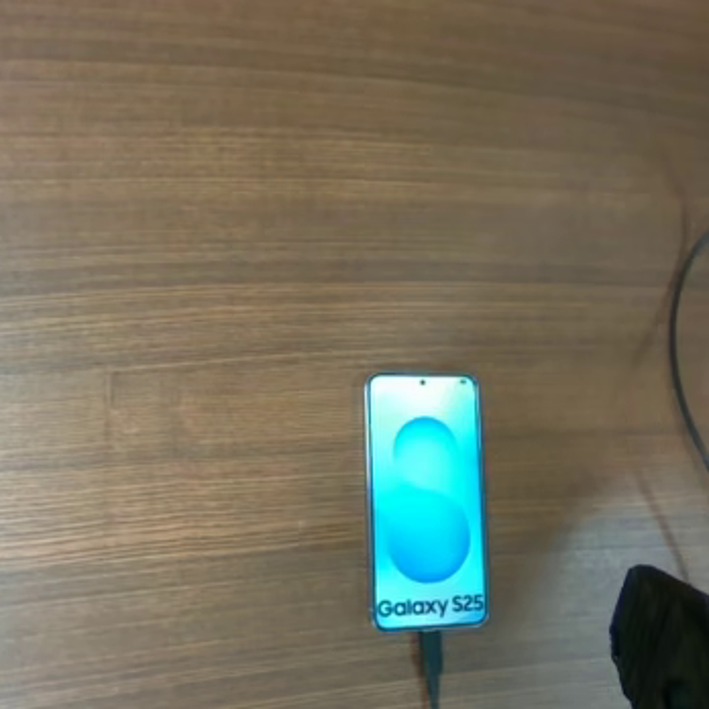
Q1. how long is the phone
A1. 0.15 m

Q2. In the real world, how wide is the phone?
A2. 0.07 m

